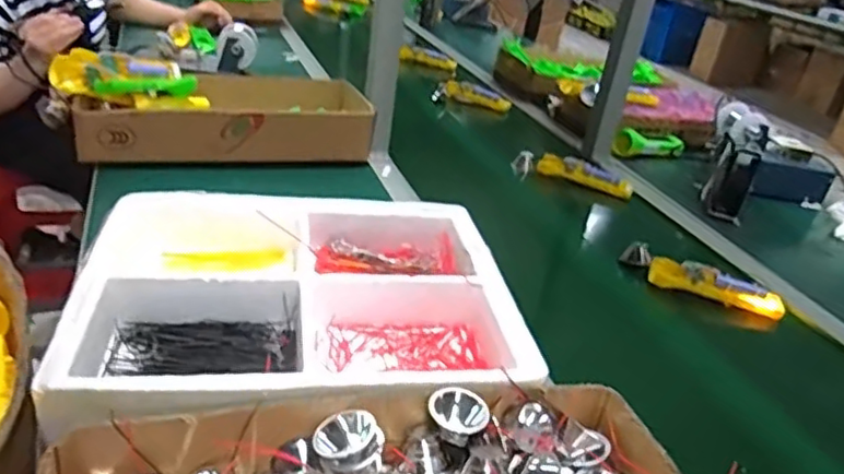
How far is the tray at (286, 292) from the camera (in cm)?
64.2
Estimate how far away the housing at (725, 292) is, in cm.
87.3
